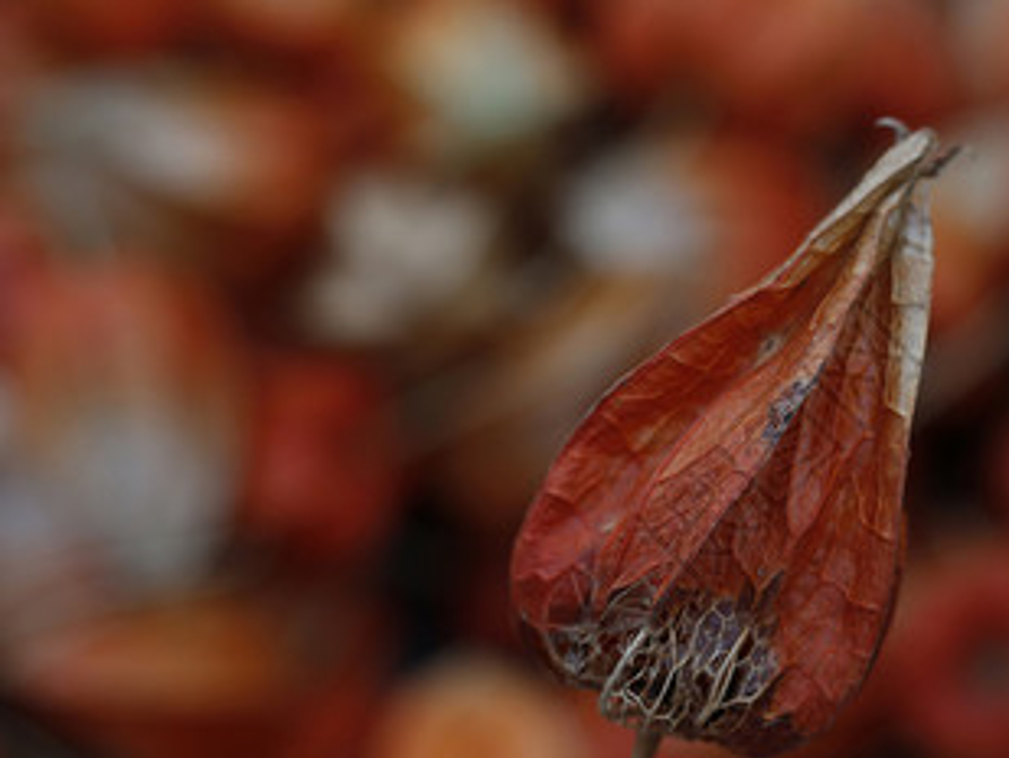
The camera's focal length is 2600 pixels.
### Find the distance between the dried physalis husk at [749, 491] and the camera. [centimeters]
20 cm

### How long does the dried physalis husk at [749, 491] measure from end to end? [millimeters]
50 mm

